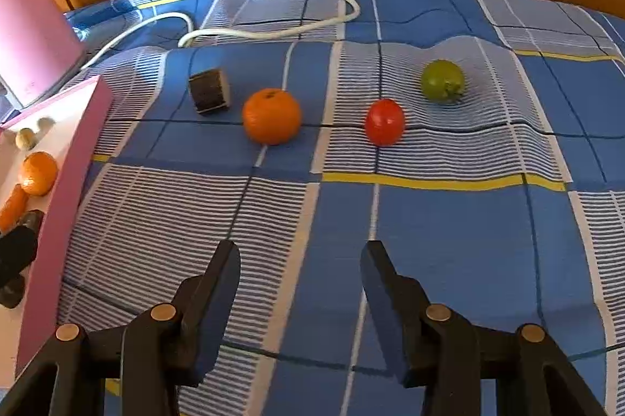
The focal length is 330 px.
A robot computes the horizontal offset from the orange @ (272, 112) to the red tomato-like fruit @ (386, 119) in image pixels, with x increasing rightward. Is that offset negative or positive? positive
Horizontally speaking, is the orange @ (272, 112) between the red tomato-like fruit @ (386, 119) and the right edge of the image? no
